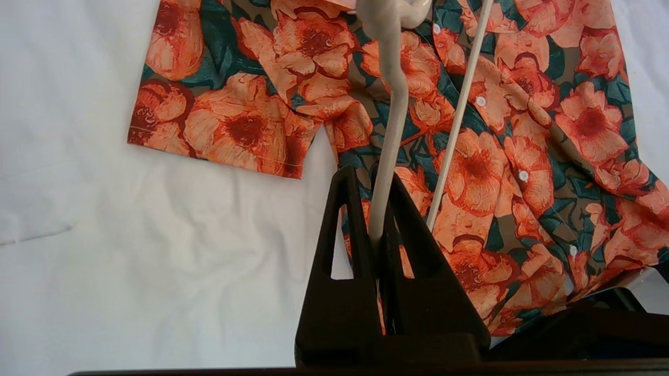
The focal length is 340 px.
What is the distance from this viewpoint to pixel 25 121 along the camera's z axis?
1.003 feet

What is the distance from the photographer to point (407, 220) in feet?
0.337

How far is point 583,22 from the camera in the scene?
1.386ft

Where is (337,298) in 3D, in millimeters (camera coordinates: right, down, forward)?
(1, 26, 80)

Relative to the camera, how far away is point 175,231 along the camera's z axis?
330mm

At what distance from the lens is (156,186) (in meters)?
0.329

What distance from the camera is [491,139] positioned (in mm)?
392

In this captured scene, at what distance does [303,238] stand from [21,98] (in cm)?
29.0

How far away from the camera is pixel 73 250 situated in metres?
0.308

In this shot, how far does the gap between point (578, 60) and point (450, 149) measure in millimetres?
228

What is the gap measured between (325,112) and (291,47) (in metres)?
0.087

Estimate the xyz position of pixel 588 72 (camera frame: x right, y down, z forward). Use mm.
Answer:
(323, -151, 426)

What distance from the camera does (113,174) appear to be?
0.321 m

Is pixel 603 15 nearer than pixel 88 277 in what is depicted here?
No

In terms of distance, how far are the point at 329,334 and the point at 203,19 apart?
35.9 centimetres

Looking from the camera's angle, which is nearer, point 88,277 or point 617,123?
point 88,277

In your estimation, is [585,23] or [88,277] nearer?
[88,277]

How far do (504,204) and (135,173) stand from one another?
40.6 centimetres

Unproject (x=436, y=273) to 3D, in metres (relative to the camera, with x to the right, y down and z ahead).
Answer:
(0.025, 0.021, 0.084)

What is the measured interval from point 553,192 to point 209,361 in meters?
0.434

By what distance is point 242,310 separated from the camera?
0.340 metres
